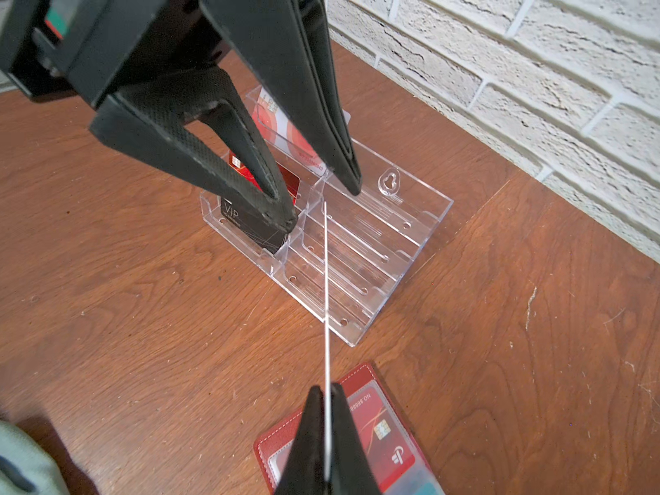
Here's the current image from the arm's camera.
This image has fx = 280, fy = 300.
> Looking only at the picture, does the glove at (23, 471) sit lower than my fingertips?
yes
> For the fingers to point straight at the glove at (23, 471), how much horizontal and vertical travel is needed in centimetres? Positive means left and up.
18.9, -11.4
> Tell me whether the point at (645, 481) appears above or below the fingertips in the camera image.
below
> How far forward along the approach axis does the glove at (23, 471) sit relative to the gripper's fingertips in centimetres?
3.5
